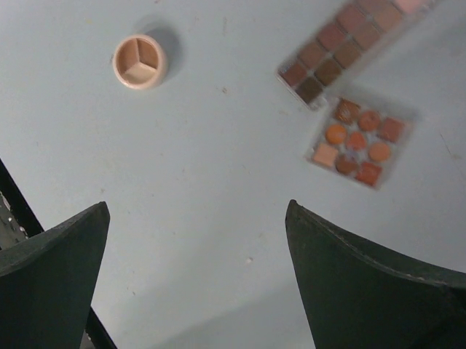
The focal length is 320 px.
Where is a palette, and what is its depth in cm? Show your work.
Location: (365, 132)
Edge pixels: (344, 176), (376, 103)
Size in the image = √((376 - 344)² + (176 - 103)²) = 80 px
Actual size ≈ 7.0 cm
Distance = focal length · actual size / size in the image = 320 · 7.0 / 80 = 28.0 cm
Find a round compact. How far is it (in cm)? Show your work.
Location: (139, 58)
Edge pixels: (140, 34), (140, 89)
Size in the image = 89 - 34 = 55 px
Actual size ≈ 4.8 cm
Distance = focal length · actual size / size in the image = 320 · 4.8 / 55 = 27.9 cm
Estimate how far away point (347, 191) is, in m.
0.292
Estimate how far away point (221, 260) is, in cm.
32.2
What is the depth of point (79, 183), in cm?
33.4
